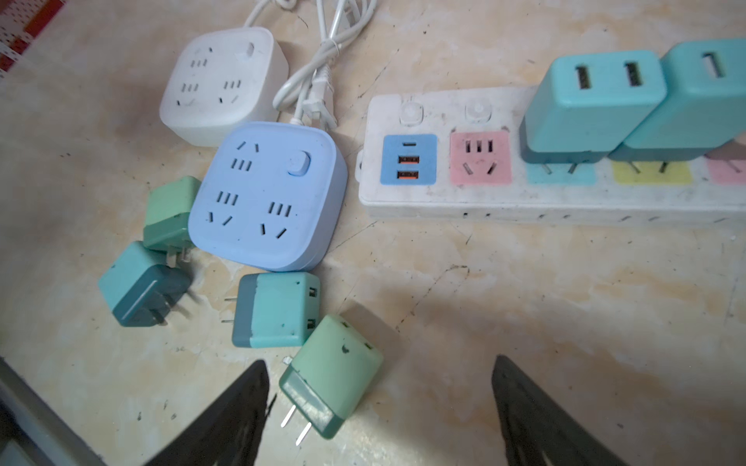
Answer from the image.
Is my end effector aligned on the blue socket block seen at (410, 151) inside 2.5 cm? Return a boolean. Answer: false
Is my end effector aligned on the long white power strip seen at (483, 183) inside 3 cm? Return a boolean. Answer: false
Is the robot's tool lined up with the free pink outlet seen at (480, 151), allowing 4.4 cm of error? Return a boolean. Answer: false
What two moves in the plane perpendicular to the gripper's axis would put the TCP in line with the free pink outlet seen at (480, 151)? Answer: right: 6.5 cm, up: 5.5 cm
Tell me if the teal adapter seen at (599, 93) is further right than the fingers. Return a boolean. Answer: true
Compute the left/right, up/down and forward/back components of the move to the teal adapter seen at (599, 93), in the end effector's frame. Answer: right: 9.1 cm, up: 8.6 cm, forward: 5.4 cm
